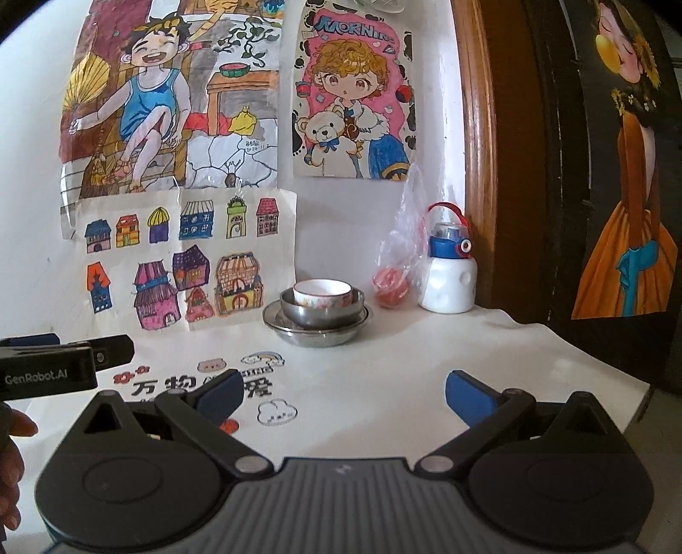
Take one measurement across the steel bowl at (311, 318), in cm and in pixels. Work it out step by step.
Real size: about 11.5 cm
Edge pixels: (282, 309), (362, 308)
Apparent size = sqrt((362 - 282)^2 + (309 - 308)^2) = 80 px
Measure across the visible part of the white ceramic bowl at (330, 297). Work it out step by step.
Real size: about 8.3 cm
Edge pixels: (293, 293), (351, 293)
Apparent size = 351 - 293 = 58 px
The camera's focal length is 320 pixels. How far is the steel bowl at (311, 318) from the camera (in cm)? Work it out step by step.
Distance from the camera = focal length * real size / apparent size = 320 * 11.5 / 80 = 46.0 cm
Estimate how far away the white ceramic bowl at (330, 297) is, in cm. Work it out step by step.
Distance from the camera = focal length * real size / apparent size = 320 * 8.3 / 58 = 45.8 cm
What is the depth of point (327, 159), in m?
0.513
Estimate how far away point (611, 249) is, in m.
0.638
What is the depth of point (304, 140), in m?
0.484
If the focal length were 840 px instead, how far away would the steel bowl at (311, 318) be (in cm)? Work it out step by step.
Distance from the camera = focal length * real size / apparent size = 840 * 11.5 / 80 = 120.8 cm
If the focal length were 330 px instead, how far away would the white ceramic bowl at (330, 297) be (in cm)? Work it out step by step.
Distance from the camera = focal length * real size / apparent size = 330 * 8.3 / 58 = 47.2 cm
